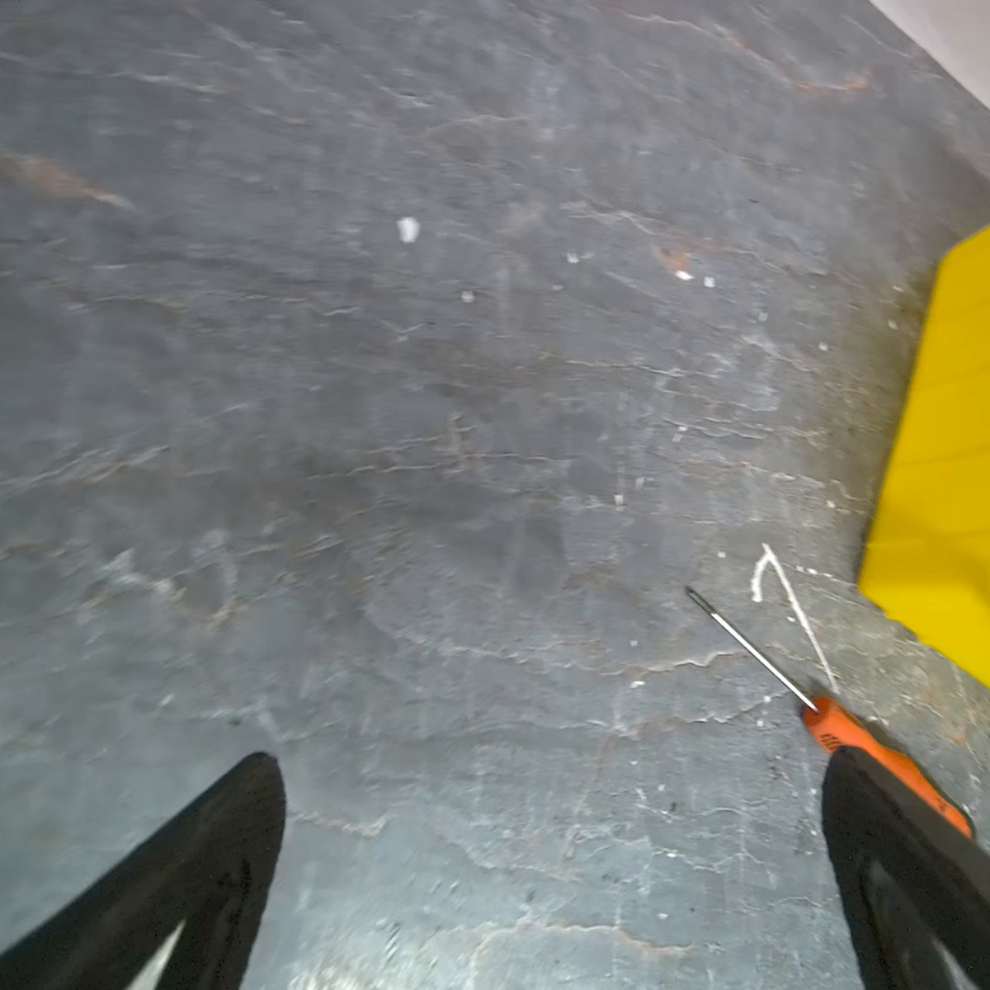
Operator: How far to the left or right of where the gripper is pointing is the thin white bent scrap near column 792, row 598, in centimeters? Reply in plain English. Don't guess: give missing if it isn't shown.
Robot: Just about 11.0 centimetres right.
